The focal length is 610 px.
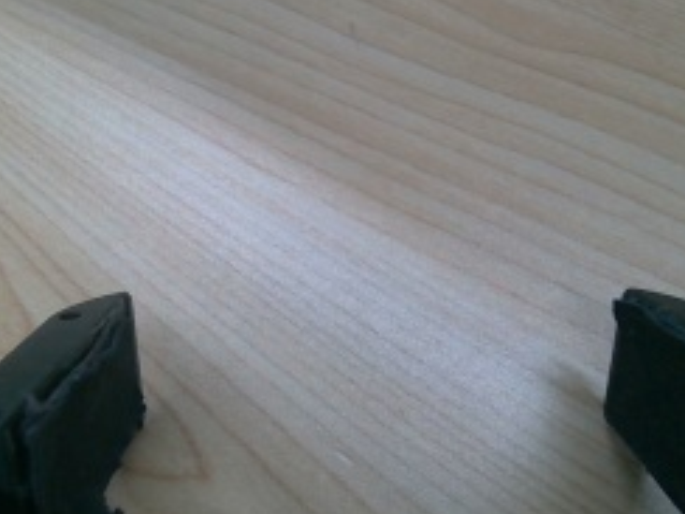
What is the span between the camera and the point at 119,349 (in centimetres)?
7.9

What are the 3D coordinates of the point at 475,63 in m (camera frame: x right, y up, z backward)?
(0.031, 0.046, -0.147)

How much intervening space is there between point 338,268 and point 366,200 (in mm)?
17

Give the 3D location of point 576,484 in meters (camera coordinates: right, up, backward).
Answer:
(0.038, -0.037, -0.099)

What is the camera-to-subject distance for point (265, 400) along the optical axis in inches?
4.12

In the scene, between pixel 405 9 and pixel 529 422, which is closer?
pixel 529 422

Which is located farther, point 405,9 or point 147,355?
point 405,9

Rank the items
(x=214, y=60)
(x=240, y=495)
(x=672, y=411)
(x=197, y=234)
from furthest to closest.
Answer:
(x=214, y=60) > (x=197, y=234) > (x=240, y=495) > (x=672, y=411)

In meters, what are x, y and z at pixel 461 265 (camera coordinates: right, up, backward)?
(0.023, -0.002, -0.119)

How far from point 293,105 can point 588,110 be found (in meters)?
0.067

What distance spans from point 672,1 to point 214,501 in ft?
0.530

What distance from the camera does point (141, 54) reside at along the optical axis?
0.478 ft

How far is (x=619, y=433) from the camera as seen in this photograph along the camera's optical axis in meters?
0.101

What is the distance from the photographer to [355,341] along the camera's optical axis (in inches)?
4.36

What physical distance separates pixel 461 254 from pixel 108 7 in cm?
10.9

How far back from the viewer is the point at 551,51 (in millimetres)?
150

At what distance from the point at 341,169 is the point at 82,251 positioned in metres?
0.055

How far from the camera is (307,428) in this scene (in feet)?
0.336

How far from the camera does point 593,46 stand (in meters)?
0.151

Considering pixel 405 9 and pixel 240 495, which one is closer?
pixel 240 495

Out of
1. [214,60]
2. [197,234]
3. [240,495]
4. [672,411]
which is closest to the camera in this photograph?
[672,411]

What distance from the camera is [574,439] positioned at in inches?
4.05
